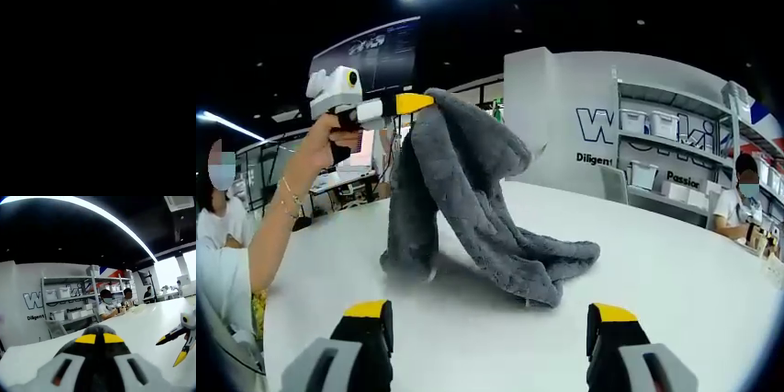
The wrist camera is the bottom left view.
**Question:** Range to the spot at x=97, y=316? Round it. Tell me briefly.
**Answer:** Around 5 ft.

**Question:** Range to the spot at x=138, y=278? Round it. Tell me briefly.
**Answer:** Around 18 ft.

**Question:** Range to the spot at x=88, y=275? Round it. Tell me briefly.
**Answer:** Around 10 ft.

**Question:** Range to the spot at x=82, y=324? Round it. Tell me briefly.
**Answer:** Around 9 ft.

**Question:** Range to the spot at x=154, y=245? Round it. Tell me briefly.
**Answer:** Around 10 ft.

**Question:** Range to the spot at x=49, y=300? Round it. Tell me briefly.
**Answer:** Around 6 ft.

